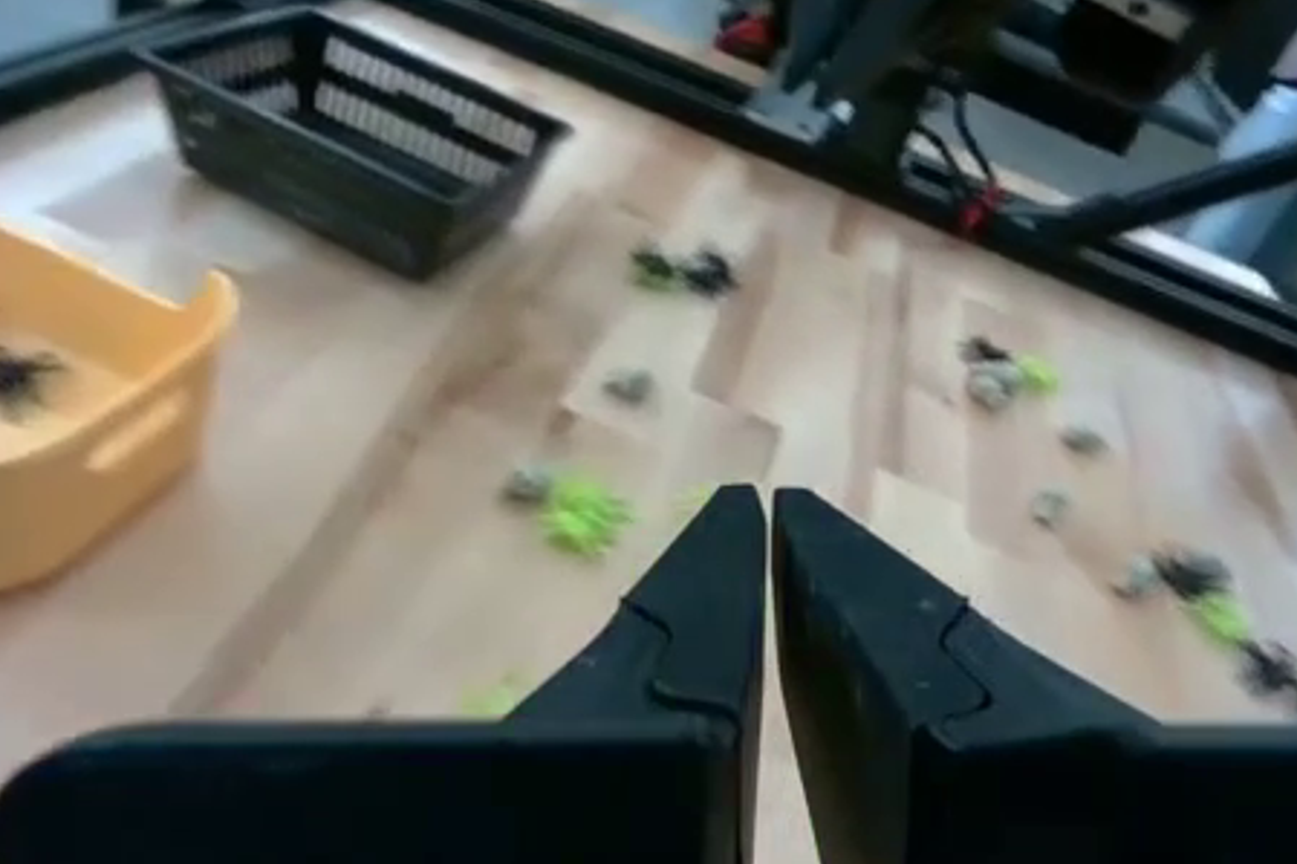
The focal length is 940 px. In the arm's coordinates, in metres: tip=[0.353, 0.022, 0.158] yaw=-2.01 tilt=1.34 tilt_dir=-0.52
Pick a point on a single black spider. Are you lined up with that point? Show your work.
Single black spider: pixel (10, 377)
Going straight down, the gripper lands: below the image
Gap right in the image: about -0.180 m
Gap up in the image: about 0.157 m
Image right, in the arm's axes = (cos(yaw), sin(yaw)) = (cos(-2.01), sin(-2.01)) = (-0.425, -0.905)
Image up, in the arm's axes = (-sin(yaw), cos(yaw)) = (0.905, -0.425)
Move = gap right * image right + gap up * image up = -0.180 * (-0.425, -0.905) + 0.157 * (0.905, -0.425) = (0.219, 0.096) m
Target = tip + move = (0.353, 0.022) + (0.219, 0.096) = (0.572, 0.118) m
Distance to move = sqrt(0.219^2 + 0.096^2) = 0.239 m
Lined up (within 0.02 m)? 0.239 >= 0.02, so no
